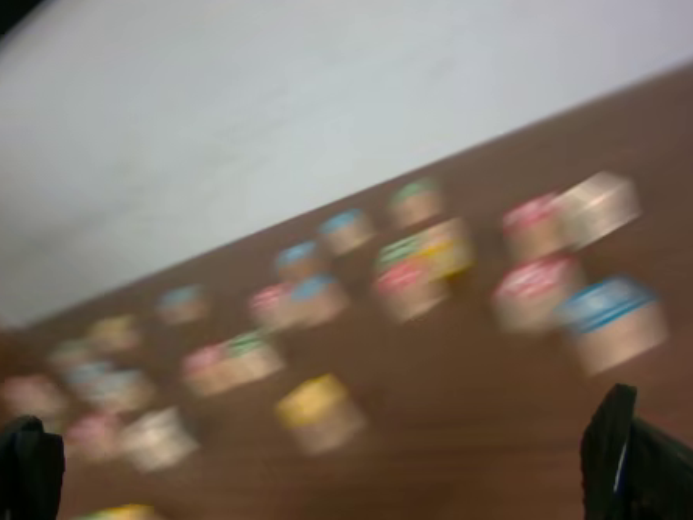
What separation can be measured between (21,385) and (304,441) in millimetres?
493

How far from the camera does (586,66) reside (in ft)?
1.74

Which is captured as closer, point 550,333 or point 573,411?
point 573,411

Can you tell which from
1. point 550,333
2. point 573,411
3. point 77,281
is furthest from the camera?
point 77,281

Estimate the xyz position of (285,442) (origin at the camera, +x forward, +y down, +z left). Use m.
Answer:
(0.353, 0.129, 0.043)

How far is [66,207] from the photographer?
2.511ft

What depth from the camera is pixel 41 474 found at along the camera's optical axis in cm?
8.1

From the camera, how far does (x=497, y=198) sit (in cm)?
48.2

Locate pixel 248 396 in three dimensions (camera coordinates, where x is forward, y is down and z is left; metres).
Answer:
(0.418, 0.115, 0.083)

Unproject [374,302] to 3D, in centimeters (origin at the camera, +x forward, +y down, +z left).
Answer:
(44.2, 3.7, -2.3)

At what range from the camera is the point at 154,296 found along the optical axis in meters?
0.71

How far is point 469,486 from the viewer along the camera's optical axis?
0.27 metres

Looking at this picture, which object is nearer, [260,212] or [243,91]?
[243,91]

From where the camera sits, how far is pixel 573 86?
54.4cm

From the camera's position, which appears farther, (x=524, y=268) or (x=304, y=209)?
(x=304, y=209)

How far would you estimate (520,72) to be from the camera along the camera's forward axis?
544mm

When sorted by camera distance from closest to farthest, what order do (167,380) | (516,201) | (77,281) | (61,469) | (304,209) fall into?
(61,469) → (516,201) → (167,380) → (304,209) → (77,281)

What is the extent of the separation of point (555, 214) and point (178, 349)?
39.9 cm

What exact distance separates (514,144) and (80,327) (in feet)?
2.23

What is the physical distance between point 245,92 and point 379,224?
234mm

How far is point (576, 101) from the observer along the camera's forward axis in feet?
1.81

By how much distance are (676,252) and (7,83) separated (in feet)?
2.57

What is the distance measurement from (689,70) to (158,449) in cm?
58.4
